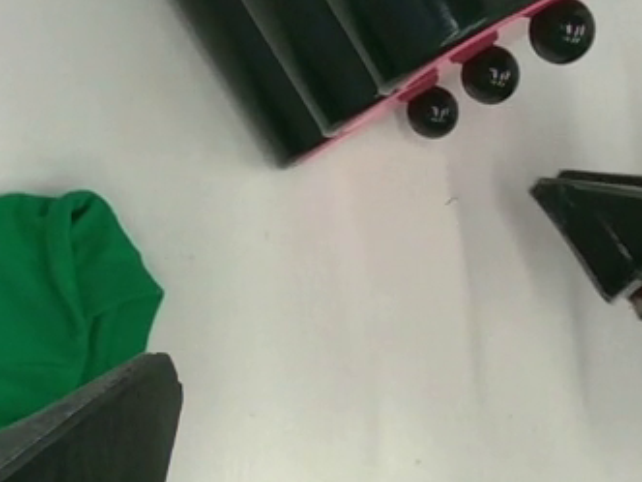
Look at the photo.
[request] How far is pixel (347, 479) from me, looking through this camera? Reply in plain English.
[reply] Maybe 45.0 cm.
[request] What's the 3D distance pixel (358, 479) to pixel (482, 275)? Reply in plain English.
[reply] Close to 14.6 cm.
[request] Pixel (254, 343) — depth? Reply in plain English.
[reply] Its depth is about 44.6 cm.
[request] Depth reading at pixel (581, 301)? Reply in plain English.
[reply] Roughly 53.9 cm.
